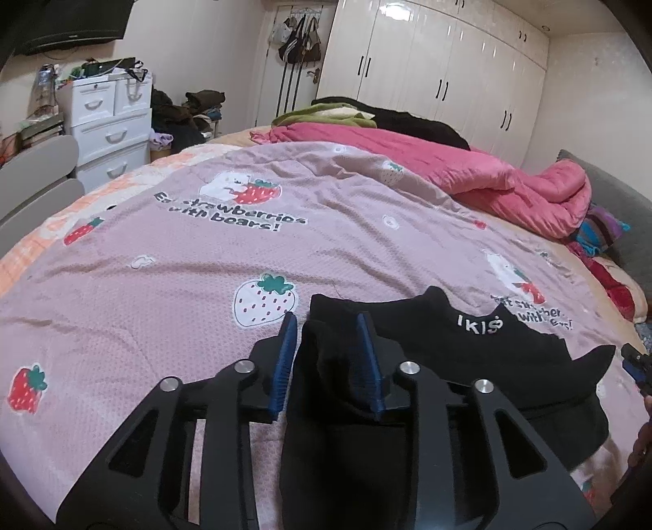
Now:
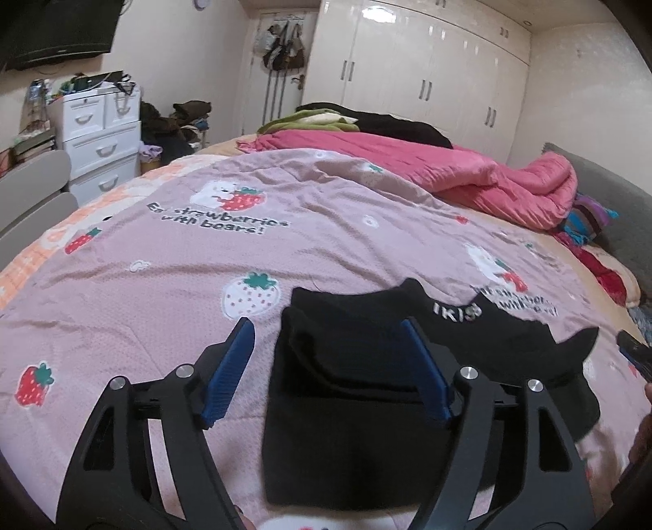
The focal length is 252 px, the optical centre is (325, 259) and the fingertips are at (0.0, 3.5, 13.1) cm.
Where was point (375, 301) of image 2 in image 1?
[398, 310]
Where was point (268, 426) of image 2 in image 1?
[285, 450]
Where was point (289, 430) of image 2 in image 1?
[306, 455]
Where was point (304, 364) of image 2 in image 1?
[326, 382]
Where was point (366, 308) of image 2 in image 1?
[390, 319]
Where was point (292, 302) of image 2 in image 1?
[311, 310]
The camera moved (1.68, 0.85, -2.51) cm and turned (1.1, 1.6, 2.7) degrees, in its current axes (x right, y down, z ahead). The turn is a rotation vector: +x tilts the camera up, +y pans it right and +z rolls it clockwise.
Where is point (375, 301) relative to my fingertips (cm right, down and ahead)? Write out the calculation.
Same point in image 1: (398, 310)
Lens distortion: too large to triangulate
Estimated depth: about 28.4 cm
Right of the camera = (x - centre x) * depth / focal length = (375 - 325) * 28.4 / 252 = 5.6 cm
Down from the camera = (y - centre y) * depth / focal length = (301 - 259) * 28.4 / 252 = 4.7 cm
From the fingertips = (right, down, depth) - fingertips = (5.6, 4.7, 28.4) - (0.0, 3.5, 13.1) = (5.6, 1.2, 15.3) cm
Between the fingers? no
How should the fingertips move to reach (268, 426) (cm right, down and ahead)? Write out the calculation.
Same point in image 1: (285, 450)
Lens distortion: too large to triangulate
Estimated depth: about 14.7 cm
Right of the camera: about -4.1 cm
Down from the camera: about 11.9 cm
From the fingertips = (right, down, depth) - fingertips = (-4.1, 11.9, 14.7) - (0.0, 3.5, 13.1) = (-4.1, 8.4, 1.6) cm
Between the fingers? no
